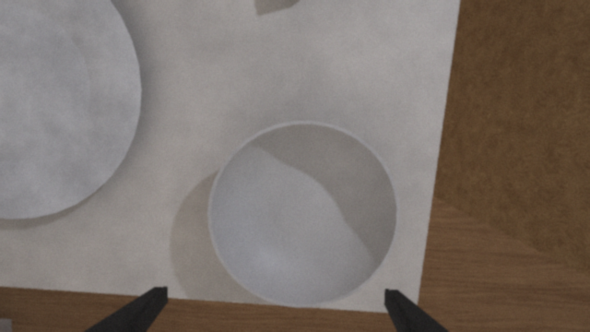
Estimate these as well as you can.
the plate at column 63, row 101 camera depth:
12.6 in
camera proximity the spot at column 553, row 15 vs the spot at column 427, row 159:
the spot at column 427, row 159
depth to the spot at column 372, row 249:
12.6 in
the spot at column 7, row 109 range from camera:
12.6 in
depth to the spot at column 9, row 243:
13.5 in
